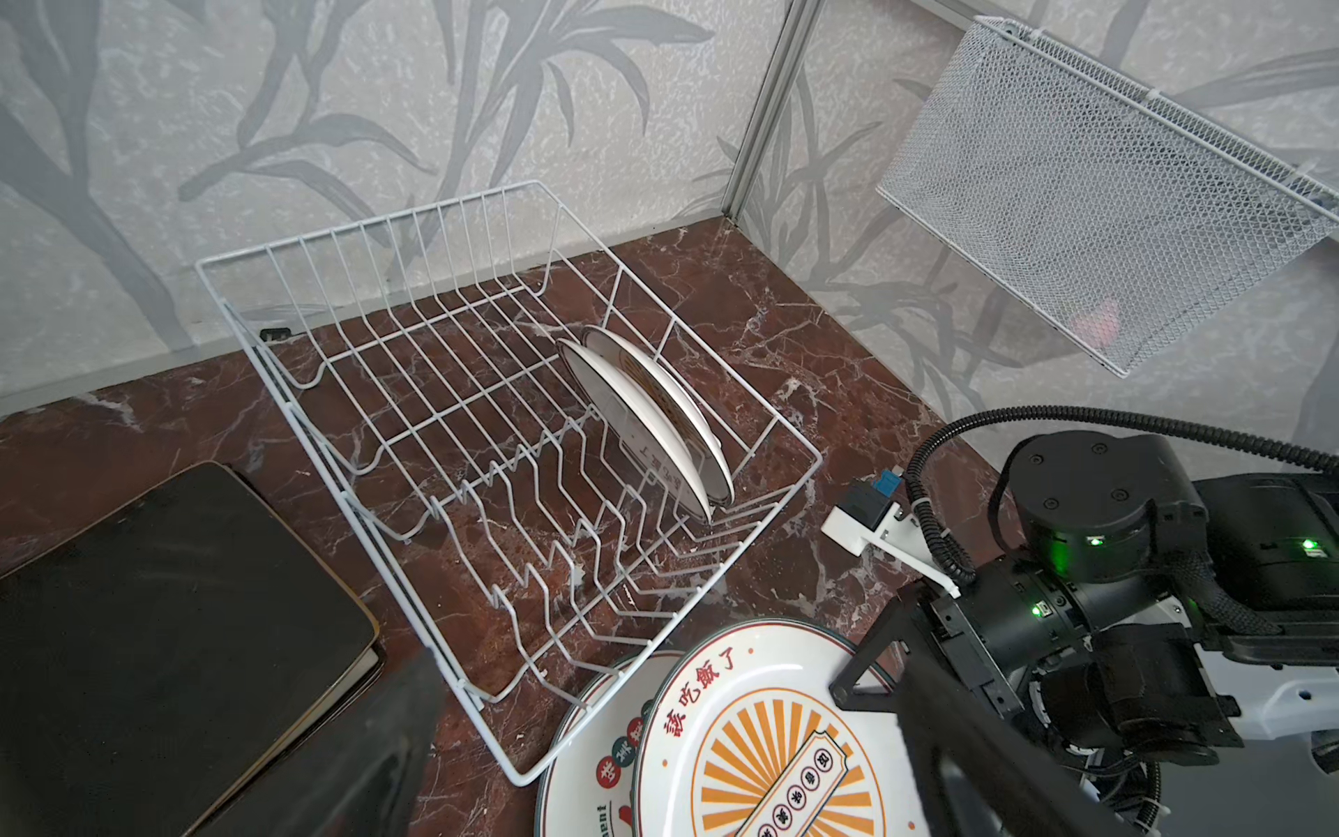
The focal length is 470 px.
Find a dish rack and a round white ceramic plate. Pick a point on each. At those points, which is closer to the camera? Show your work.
Dish rack: at (397, 321), depth ≈ 53.9 cm
Round white ceramic plate: at (602, 341), depth ≈ 36.9 cm
Compare the depths: 36.9 < 53.9
Closer: round white ceramic plate
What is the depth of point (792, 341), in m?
0.709
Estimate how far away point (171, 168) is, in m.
0.384
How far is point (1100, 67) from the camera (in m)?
0.485
